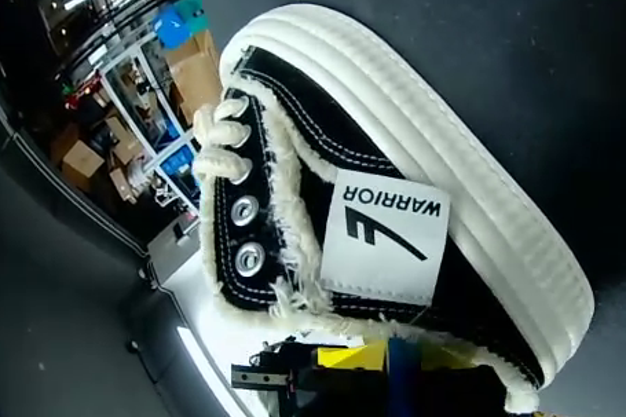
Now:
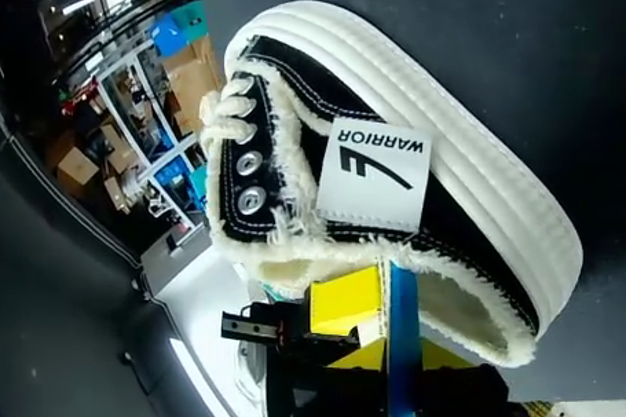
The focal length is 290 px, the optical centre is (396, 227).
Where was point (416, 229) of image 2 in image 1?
[428, 302]
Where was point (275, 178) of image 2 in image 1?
[274, 234]
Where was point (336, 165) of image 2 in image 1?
[342, 229]
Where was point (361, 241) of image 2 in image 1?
[369, 320]
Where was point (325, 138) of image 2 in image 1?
[329, 187]
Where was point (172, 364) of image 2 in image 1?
[179, 351]
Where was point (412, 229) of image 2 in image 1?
[424, 302]
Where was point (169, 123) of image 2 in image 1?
[175, 113]
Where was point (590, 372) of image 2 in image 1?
[593, 399]
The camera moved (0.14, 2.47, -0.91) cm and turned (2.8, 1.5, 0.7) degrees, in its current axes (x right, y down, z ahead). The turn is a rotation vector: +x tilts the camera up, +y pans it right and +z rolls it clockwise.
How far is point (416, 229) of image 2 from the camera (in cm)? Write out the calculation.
In image 1: (428, 302)
Lens distortion: small
With the camera's turn undone = (428, 302) rotated by (-2.8, -1.5, -0.7) degrees = (422, 317)
Shift in y = 317 - 229 = 88 px
Pixels from centre = 317 - 227 = 90 px
Depth = (focal length * move down - pixels from centre * move ahead) / shift = (290 * 2.47 - 90 * (-0.91)) / 88 = (716.3 - (-81.9)) / 88 = 798.2 / 88 = 9.1 cm
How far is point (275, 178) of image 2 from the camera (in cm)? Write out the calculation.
In image 1: (274, 234)
Lens distortion: too large to triangulate
Depth ≈ 9.7 cm
